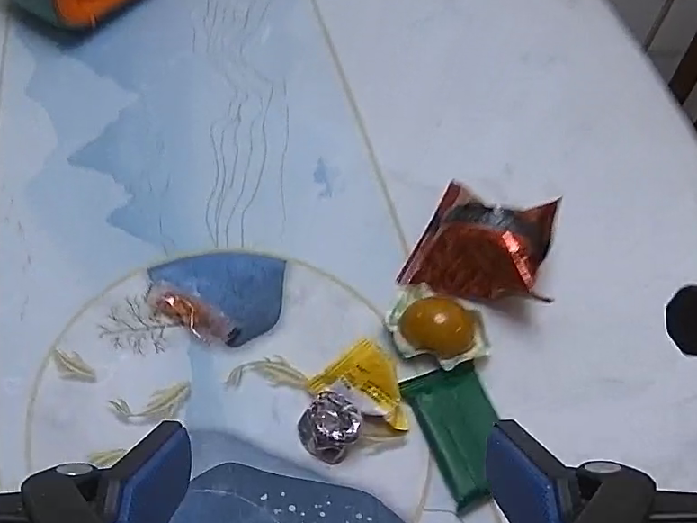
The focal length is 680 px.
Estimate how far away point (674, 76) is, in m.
1.01
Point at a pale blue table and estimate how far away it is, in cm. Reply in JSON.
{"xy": [526, 52], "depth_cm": 58.9}
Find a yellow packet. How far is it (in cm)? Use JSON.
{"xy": [368, 383], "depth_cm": 38.4}
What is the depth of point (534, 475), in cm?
10.9
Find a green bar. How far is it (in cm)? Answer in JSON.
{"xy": [455, 435], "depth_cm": 39.5}
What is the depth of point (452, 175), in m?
0.51
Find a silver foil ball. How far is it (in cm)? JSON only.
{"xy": [334, 429], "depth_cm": 37.1}
